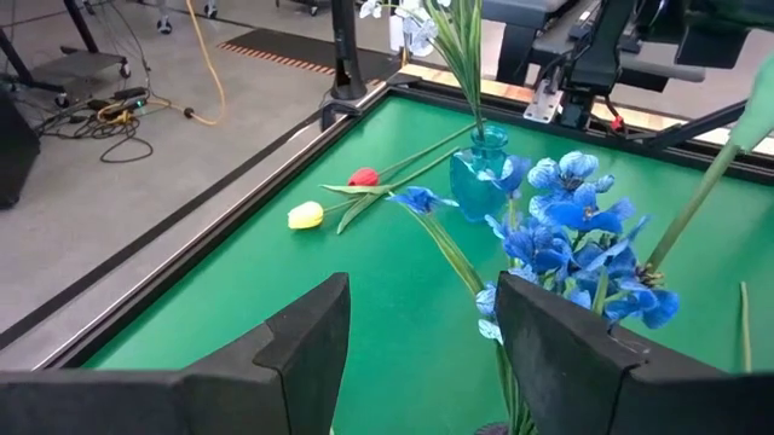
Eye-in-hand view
Q1. Are my finger tips less than 24 centimetres off from the yellow bud at (305, 216)?
A1. No.

Q2. does the gripper need to shift right to line up with the blue vase at (477, 162)
A2. Yes.

Q3. tcp to the blue vase at (477, 162) along the approach axis, how far
Use a full sentence.
A3. Projected onto the approach axis, the distance from the fingertips to the blue vase at (477, 162) comes to 38.8 centimetres.

